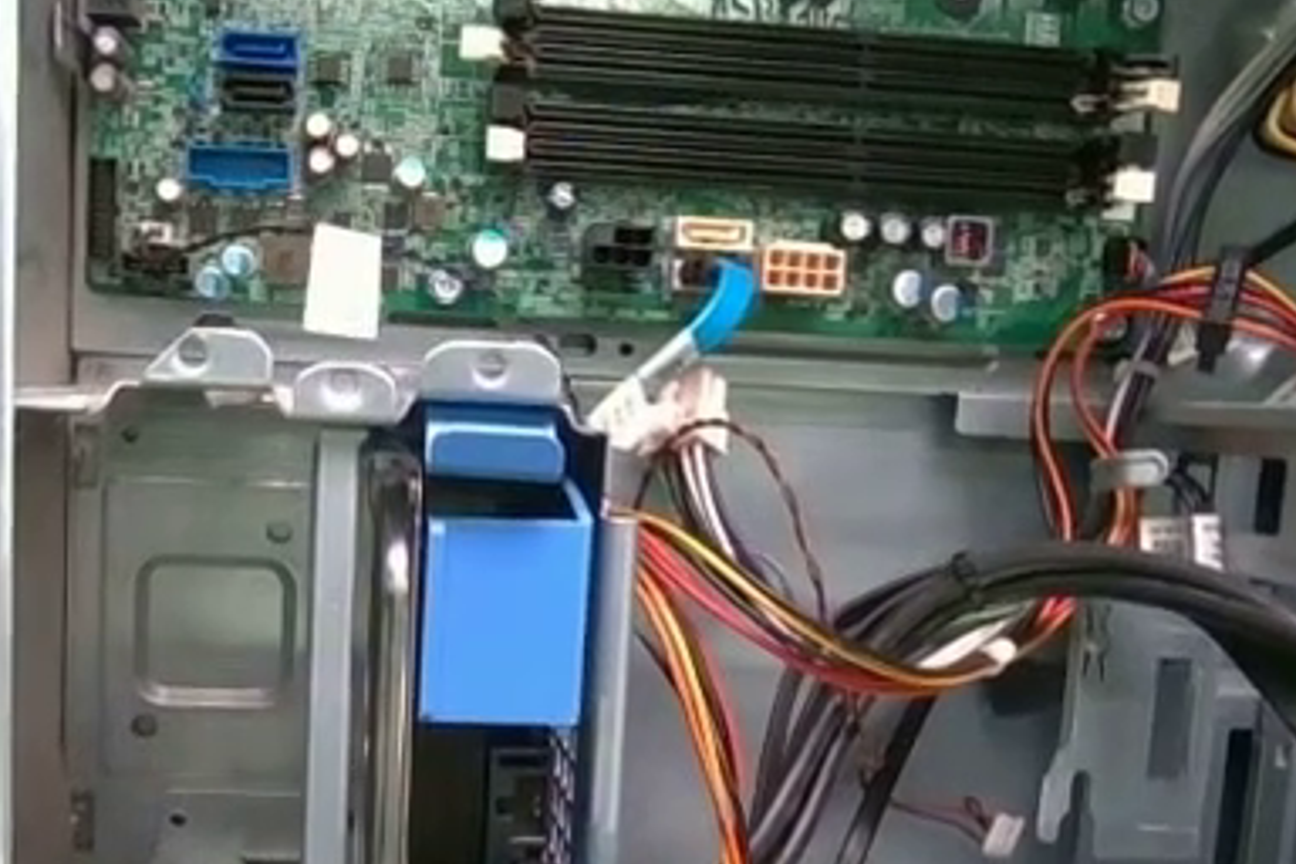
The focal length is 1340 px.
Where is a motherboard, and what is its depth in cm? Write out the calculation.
Pixel: (548, 18)
Opposite edges: (86, 32), (1159, 32)
Apparent size = 1159 - 86 = 1073 px
Physical size ≈ 25.0 cm
Distance from the camera = focal length · physical size / apparent size = 1340 · 25.0 / 1073 = 31.2 cm
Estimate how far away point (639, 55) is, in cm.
30.1
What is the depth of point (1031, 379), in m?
0.33
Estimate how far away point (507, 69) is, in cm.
29.8
